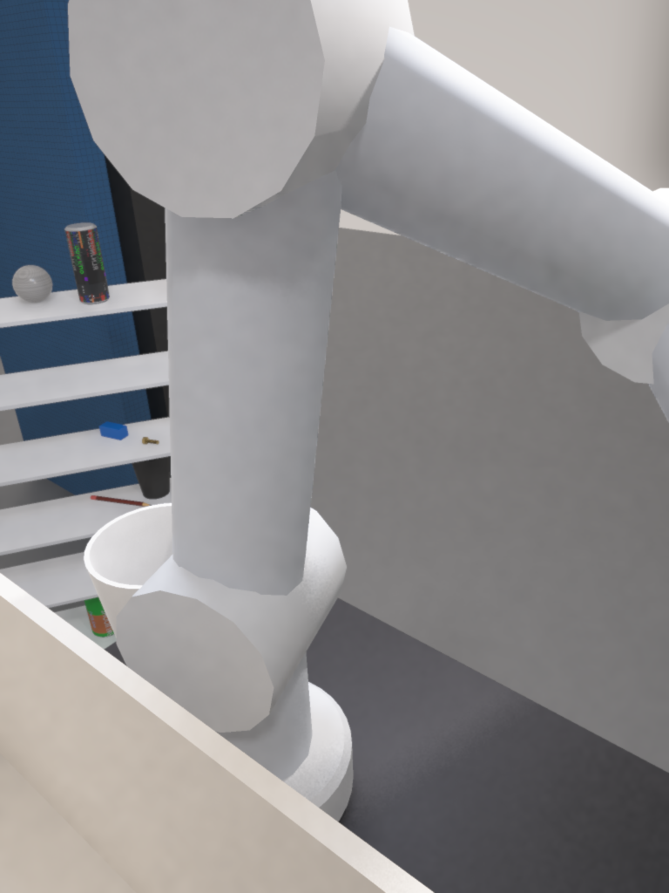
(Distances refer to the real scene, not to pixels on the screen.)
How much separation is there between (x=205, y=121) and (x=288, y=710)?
0.909 ft

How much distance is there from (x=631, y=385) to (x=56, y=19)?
2.203 m

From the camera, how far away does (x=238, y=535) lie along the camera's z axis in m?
0.297

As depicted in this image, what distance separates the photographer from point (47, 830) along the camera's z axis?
1.299 ft

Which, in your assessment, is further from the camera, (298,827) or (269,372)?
(269,372)

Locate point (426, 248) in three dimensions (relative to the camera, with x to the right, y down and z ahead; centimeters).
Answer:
(61.8, -132.6, 480.9)

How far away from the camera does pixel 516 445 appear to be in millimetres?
2324

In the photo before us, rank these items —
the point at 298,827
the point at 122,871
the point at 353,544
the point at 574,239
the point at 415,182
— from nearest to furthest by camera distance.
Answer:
the point at 298,827 → the point at 415,182 → the point at 574,239 → the point at 122,871 → the point at 353,544

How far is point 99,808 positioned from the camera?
347 mm

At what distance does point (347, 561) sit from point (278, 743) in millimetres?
1456

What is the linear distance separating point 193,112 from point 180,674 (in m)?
0.237

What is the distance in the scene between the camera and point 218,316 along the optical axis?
0.249 metres

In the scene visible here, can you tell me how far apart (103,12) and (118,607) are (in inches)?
12.33

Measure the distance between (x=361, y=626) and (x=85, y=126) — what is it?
53.21 inches

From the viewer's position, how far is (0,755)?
0.441 metres

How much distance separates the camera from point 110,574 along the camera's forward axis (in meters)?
0.465

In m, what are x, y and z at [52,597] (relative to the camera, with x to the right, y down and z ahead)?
(-0.587, 0.315, 1.491)

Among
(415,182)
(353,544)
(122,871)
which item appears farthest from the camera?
(353,544)

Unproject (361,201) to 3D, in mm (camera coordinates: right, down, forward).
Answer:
(10, -88, 256)

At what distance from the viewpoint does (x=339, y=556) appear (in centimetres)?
37.3

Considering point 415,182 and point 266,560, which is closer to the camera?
point 415,182

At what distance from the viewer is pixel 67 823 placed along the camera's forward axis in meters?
0.399
